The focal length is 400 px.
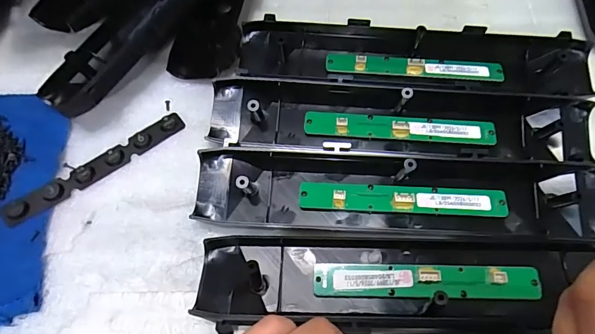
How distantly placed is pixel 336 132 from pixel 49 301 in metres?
0.212

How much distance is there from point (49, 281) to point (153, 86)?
0.153 meters

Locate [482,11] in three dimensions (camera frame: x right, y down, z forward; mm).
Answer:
(163, -137, 334)

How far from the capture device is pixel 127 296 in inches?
9.89

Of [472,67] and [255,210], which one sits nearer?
[255,210]

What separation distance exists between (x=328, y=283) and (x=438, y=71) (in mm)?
182

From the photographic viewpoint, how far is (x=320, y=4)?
0.350m

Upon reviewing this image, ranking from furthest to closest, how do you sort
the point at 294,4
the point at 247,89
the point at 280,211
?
the point at 294,4, the point at 247,89, the point at 280,211

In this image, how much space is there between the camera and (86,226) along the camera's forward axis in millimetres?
274

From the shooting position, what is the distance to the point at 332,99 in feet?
0.984

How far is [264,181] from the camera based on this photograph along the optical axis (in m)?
0.275

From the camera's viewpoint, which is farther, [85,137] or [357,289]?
[85,137]

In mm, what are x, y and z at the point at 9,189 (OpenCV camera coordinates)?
(-193, 15, 281)

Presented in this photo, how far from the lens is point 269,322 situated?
0.205 metres

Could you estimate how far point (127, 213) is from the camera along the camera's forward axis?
0.910ft

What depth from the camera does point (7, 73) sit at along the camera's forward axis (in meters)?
0.329

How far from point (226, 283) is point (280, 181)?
7.5 cm

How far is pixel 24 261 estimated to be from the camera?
0.863ft

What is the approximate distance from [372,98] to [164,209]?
0.169 metres

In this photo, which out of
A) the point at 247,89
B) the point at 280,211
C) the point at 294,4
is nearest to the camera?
the point at 280,211

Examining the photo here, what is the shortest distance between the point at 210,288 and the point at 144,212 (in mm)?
74

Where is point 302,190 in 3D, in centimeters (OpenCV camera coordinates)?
(0.4, 1.6, 26.8)
